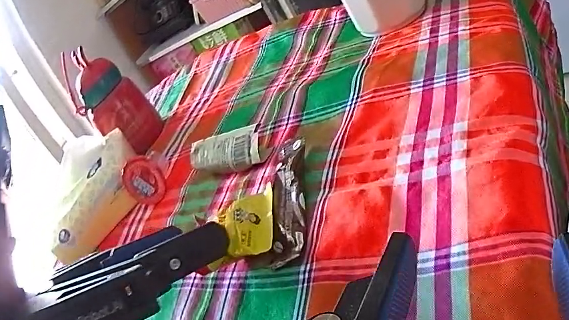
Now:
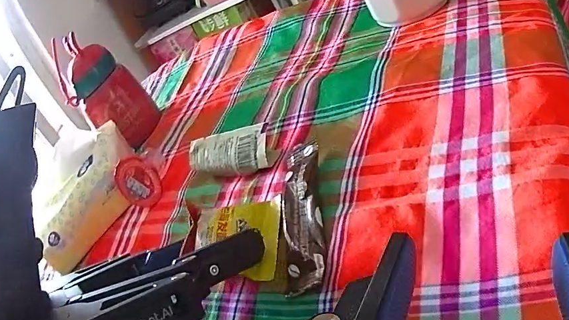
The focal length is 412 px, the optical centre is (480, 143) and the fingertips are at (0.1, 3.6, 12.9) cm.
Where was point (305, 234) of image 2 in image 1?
[290, 215]
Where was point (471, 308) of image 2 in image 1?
[427, 272]
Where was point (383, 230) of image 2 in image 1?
[355, 208]
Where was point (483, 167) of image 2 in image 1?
[444, 152]
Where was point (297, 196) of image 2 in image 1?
[285, 183]
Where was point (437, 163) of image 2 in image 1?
[404, 152]
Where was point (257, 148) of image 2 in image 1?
[251, 146]
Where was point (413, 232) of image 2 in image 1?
[381, 209]
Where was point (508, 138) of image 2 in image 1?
[467, 127]
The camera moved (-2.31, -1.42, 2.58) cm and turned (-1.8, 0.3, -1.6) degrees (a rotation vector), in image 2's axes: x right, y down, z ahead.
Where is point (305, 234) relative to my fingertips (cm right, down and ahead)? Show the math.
Same point in image 1: (290, 215)
Lens distortion: large, but it mostly cancels out here
Without the rotation = (290, 215) rotated by (1.8, -0.3, 1.6) degrees = (287, 197)
Parallax in y = 197 - 234 = -37 px
Pixels from centre = 197 - 143 = 54 px
Depth = (focal length * move down - pixels from centre * move ahead) / parallax = (412 * (-1.42) - 54 * 2.58) / (-37) = (-585.04 - 139.32) / (-37) = -724.36 / (-37) = 19.6 cm
Right of the camera ≈ -9.0 cm
Down from the camera ≈ 4.7 cm
From the fingertips = (right, down, depth) - fingertips = (-9.0, 4.7, 19.6) - (0.1, 3.6, 12.9) = (-9.1, 1.1, 6.7) cm
Would the fingertips close on that exact spot? no
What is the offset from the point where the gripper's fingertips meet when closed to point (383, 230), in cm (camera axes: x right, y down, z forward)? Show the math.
Same point in image 1: (355, 208)
Lens distortion: small
Without the rotation = (355, 208) rotated by (1.8, -0.3, 1.6) degrees = (352, 191)
Parallax in y = 191 - 230 = -39 px
Pixels from centre = 191 - 143 = 48 px
Depth = (focal length * move down - pixels from centre * move ahead) / parallax = (412 * (-1.42) - 48 * 2.58) / (-39) = (-585.04 - 123.84) / (-39) = -708.88 / (-39) = 18.2 cm
Right of the camera ≈ -4.4 cm
Down from the camera ≈ 4.0 cm
From the fingertips = (right, down, depth) - fingertips = (-4.4, 4.0, 18.2) - (0.1, 3.6, 12.9) = (-4.5, 0.4, 5.3) cm
Would the fingertips close on that exact spot? no
